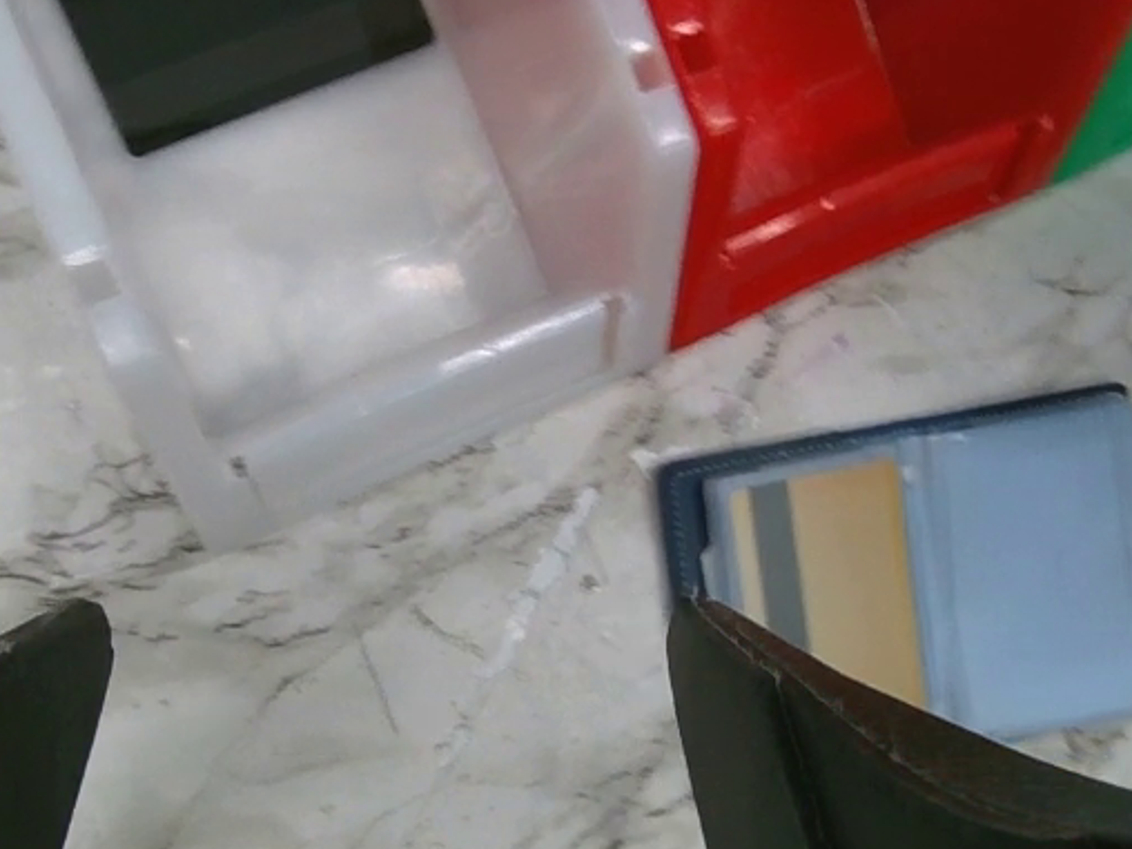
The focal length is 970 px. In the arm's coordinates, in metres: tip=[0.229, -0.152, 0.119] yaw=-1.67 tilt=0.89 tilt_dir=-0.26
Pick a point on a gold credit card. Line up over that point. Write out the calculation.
Gold credit card: at (821, 527)
Spot straight below the gripper: (326, 570)
Offset right in the picture ≈ 0.138 m
Offset up in the picture ≈ 0.011 m
Picture right, in the arm's axes = (cos(yaw), sin(yaw)) = (cos(-1.67), sin(-1.67)) = (-0.099, -0.995)
Picture up, in the arm's axes = (-sin(yaw), cos(yaw)) = (0.995, -0.099)
Move = offset right × picture right + offset up × picture up = 0.138 × (-0.099, -0.995) + 0.011 × (0.995, -0.099) = (-0.003, -0.138) m
New position = tip + move = (0.229, -0.152) + (-0.003, -0.138) = (0.226, -0.290) m
Distance to move = √((-0.003)² + (-0.138)²) = 0.138 m
Lined up already (within 0.02 m)? 0.138 ≥ 0.02, so no
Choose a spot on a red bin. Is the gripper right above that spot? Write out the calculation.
Red bin: at (885, 74)
Spot straight below the gripper: (326, 570)
Offset right in the picture ≈ 0.159 m
Offset up in the picture ≈ 0.140 m
Picture right, in the arm's axes = (cos(yaw), sin(yaw)) = (cos(-1.67), sin(-1.67)) = (-0.099, -0.995)
Picture up, in the arm's axes = (-sin(yaw), cos(yaw)) = (0.995, -0.099)
Move = offset right × picture right + offset up × picture up = 0.159 × (-0.099, -0.995) + 0.140 × (0.995, -0.099) = (0.124, -0.172) m
New position = tip + move = (0.229, -0.152) + (0.124, -0.172) = (0.353, -0.324) m
Distance to move = √(0.124² + (-0.172)²) = 0.212 m
Lined up (within 0.02 m)? 0.212 ≥ 0.02, so no
